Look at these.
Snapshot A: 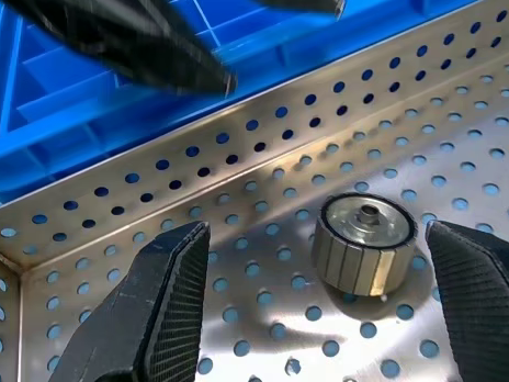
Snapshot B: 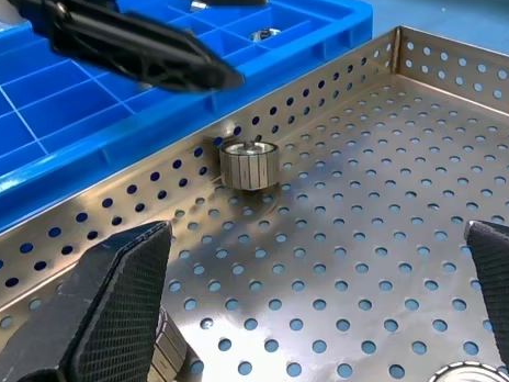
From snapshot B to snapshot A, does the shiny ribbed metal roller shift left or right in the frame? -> Right
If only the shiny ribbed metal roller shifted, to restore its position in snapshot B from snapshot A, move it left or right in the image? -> Left
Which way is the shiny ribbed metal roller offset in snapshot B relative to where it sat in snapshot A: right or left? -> Left
